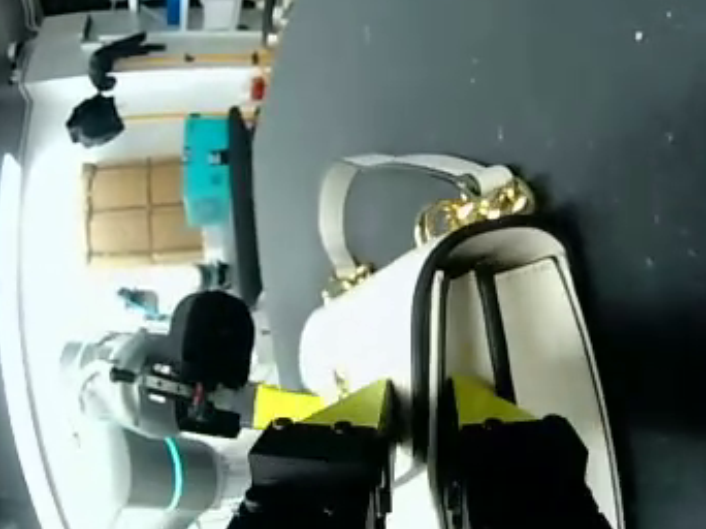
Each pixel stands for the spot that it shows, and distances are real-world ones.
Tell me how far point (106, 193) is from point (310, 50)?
3225mm

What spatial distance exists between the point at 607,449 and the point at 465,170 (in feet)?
0.350

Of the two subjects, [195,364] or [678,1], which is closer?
[678,1]

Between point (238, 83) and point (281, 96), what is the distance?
3245 millimetres

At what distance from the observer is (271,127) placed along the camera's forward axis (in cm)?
58.2

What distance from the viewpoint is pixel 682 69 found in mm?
73

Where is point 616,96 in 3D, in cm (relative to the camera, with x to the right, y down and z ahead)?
(6.8, -4.4, 9.3)

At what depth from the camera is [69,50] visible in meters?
2.822

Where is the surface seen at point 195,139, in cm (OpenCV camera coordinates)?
(-55.9, -41.5, 140.7)

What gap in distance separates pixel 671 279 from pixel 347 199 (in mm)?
232

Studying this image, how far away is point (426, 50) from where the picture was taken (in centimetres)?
18.1

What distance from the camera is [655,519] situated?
3.50 inches

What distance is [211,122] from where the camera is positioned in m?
1.427

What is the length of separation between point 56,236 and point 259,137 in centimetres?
300.5

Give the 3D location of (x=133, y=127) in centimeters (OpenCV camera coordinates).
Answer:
(-171.6, -98.0, 292.6)

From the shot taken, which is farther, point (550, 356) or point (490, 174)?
point (490, 174)

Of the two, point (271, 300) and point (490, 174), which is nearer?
point (490, 174)

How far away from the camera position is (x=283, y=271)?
0.564 m

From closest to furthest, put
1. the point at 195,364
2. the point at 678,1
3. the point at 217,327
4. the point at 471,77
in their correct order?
the point at 678,1
the point at 471,77
the point at 195,364
the point at 217,327

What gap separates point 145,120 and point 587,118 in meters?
3.423

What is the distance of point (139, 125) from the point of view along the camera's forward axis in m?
2.930

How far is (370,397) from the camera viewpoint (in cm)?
10.6

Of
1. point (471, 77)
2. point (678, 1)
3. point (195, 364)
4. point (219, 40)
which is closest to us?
point (678, 1)
